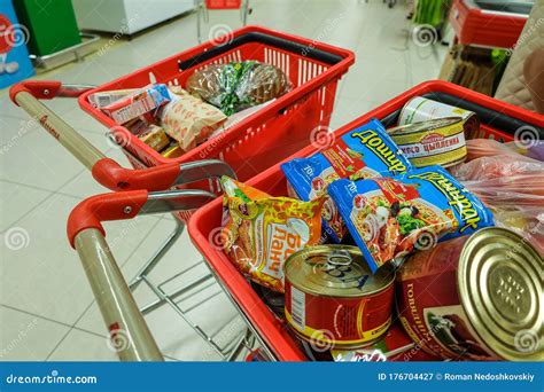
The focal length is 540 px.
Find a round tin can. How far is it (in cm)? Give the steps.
Position in the image: (336, 297)
Edges: (284, 268), (390, 322)
Size in pixels = sqrt((390 - 284)^2 + (322 - 268)^2) = 119 px
Real size: about 11.0 cm
Depth = focal length * real size / size in pixels = 540 * 11.0 / 119 = 49.9 cm
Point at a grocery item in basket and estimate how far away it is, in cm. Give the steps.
Position in the image: (406, 212)
Edges: (342, 216), (486, 208)
Size in pixels = sqrt((486 - 342)^2 + (216 - 208)^2) = 144 px
Real size: about 14.9 cm
Depth = focal length * real size / size in pixels = 540 * 14.9 / 144 = 55.9 cm
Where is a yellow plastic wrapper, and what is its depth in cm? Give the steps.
Position in the image: (266, 230)
Edges: (222, 182), (292, 253)
Size in pixels = sqrt((292 - 222)^2 + (253 - 182)^2) = 100 px
Real size: about 10.6 cm
Depth = focal length * real size / size in pixels = 540 * 10.6 / 100 = 57.2 cm
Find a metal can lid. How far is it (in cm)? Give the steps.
Position in the image: (335, 272)
Edges: (285, 266), (394, 279)
Size in pixels = sqrt((394 - 285)^2 + (279 - 266)^2) = 110 px
Real size: about 10.5 cm
Depth = focal length * real size / size in pixels = 540 * 10.5 / 110 = 51.5 cm
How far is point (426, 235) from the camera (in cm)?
54.5
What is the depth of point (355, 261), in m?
0.547
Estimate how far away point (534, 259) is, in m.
0.542
